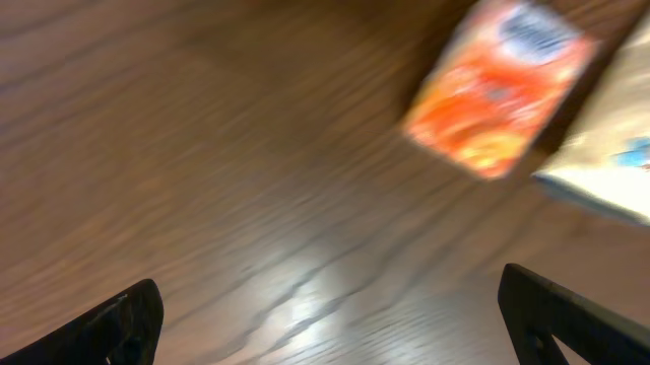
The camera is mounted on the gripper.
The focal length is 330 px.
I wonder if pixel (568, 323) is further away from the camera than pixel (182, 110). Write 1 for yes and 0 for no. 0
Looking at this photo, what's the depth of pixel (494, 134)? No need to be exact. 0.16 m.
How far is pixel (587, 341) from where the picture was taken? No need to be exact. 0.06 m.
